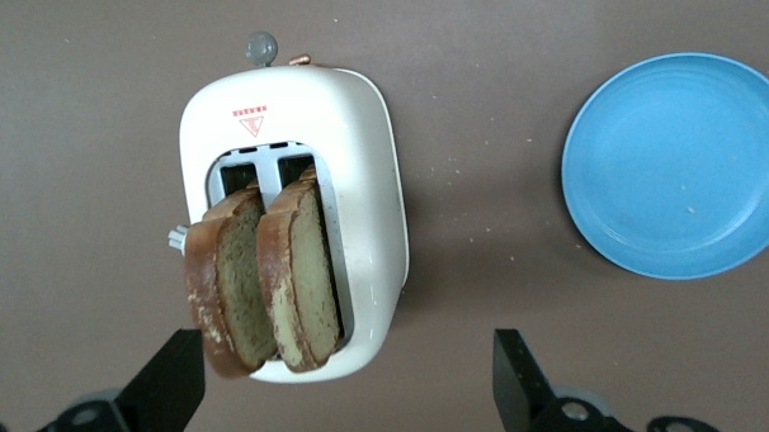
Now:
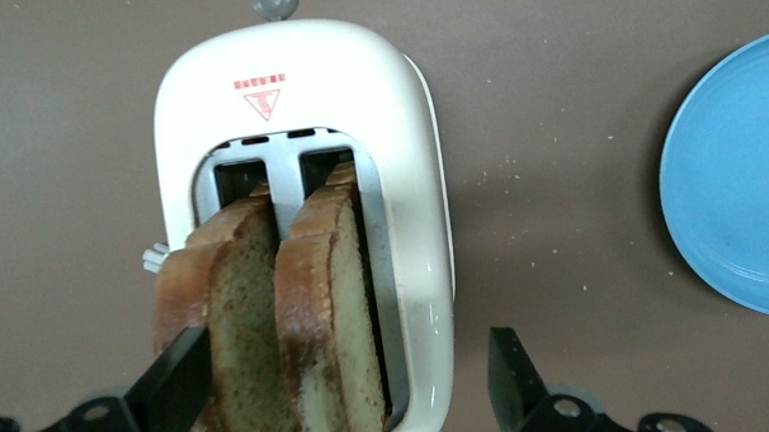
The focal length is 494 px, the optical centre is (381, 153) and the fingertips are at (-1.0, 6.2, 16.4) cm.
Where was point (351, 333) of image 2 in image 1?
[309, 276]
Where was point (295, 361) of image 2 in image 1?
[268, 286]
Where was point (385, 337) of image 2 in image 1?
[339, 286]
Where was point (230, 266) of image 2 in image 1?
[230, 233]
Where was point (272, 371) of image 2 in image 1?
[260, 304]
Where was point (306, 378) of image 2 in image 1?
[275, 295]
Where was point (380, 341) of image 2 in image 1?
[335, 288]
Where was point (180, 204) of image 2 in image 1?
[198, 193]
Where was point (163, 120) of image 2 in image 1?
[185, 137]
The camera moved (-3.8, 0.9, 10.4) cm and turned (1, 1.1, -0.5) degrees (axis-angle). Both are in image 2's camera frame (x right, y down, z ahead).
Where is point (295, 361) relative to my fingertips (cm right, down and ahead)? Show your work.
Match in image 1: (268, 286)
Lens distortion: small
Without the rotation = (268, 286) rotated by (-1, -1.1, 0.5) degrees = (256, 295)
Shift in y = 295 - 361 = -66 px
Pixels from centre = 295 - 153 = 142 px
Depth = (focal length × move down - pixels from centre × move ahead) / shift = (494 × 0.9 - 142 × 10.4) / (-66) = (444.6 - 1476.8) / (-66) = -1032.2 / (-66) = 15.6 cm
Right of the camera = (x - centre x) × depth / focal length = (295 - 381) × 15.6 / 494 = -2.7 cm
Down from the camera = (y - centre y) × depth / focal length = (361 - 153) × 15.6 / 494 = 6.6 cm
From the fingertips = (right, down, depth) - fingertips = (-2.7, 6.6, 15.6) - (-1.0, 6.2, 16.4) = (-1.7, 0.4, -0.8) cm
Between the fingers? yes
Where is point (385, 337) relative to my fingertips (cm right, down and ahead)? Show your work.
Match in image 1: (339, 286)
Lens distortion: small
Without the rotation = (339, 286) rotated by (-1, -1.1, 0.5) degrees = (328, 295)
Shift in x = 328 - 385 = -57 px
Pixels from centre = 328 - 381 = -53 px
Depth = (focal length × move right - pixels from centre × move ahead) / shift = (494 × (-3.8) - (-53) × 10.4) / (-57) = (-1877.2 - (-551.2)) / (-57) = -1326 / (-57) = 23.3 cm
Right of the camera = (x - centre x) × depth / focal length = (385 - 381) × 23.3 / 494 = 0.2 cm
Down from the camera = (y - centre y) × depth / focal length = (337 - 153) × 23.3 / 494 = 8.7 cm
From the fingertips = (right, down, depth) - fingertips = (0.2, 8.7, 23.3) - (-1.0, 6.2, 16.4) = (1.2, 2.5, 6.9) cm
Between the fingers? no
